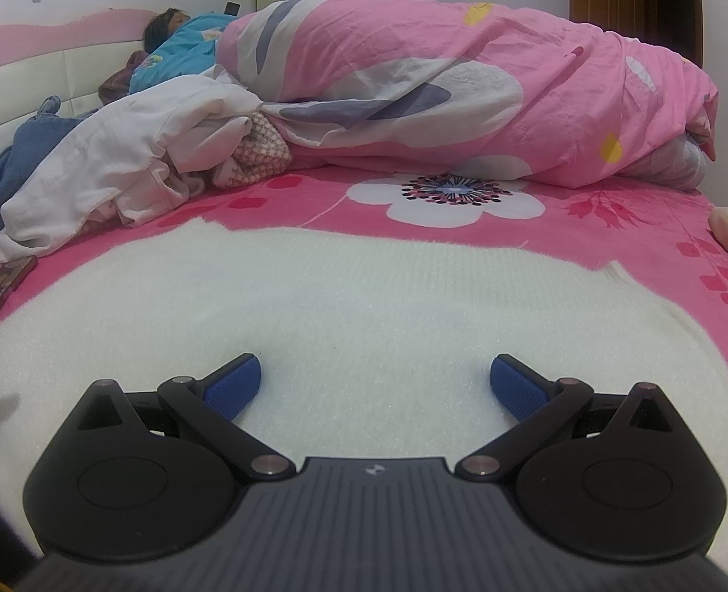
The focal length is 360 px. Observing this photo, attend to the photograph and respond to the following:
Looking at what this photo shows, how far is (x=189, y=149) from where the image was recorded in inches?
15.37

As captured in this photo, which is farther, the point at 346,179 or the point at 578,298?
the point at 346,179

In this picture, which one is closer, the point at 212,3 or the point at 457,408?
the point at 457,408

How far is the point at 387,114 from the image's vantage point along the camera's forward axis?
1.366 ft

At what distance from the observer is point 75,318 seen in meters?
0.150

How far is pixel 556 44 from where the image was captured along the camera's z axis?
41.2cm

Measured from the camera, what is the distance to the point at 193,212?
1.283ft

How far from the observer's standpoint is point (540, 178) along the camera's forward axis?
0.446 m

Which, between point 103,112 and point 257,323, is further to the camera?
point 103,112

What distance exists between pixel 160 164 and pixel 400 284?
0.357 metres

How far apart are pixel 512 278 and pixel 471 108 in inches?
11.47

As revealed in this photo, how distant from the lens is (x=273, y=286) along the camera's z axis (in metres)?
0.182

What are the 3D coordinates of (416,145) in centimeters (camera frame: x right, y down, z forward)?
(6.9, -19.7, 43.9)

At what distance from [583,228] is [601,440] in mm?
373

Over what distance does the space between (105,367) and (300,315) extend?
96mm

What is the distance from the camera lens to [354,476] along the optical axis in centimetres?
5.7

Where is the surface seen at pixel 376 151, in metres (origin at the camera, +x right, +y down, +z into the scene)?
(0.017, -0.198, 0.463)

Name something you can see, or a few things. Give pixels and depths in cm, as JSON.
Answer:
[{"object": "bedsheet", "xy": [609, 229], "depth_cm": 35.3}, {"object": "person", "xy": [177, 37], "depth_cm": 80.6}, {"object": "duvet", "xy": [465, 95], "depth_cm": 38.5}, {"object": "white knit garment", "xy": [369, 296], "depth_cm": 17.5}]
